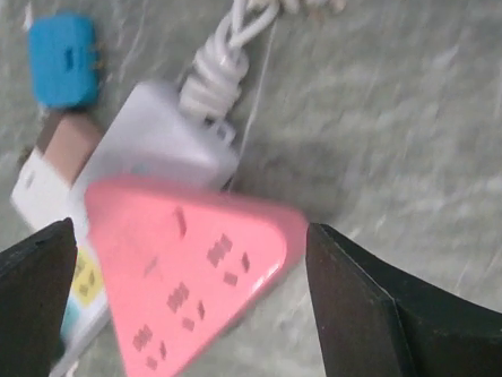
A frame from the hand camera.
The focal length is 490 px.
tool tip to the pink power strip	5 inches
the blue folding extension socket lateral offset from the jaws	Left: 4 inches
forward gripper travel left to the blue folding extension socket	8 inches
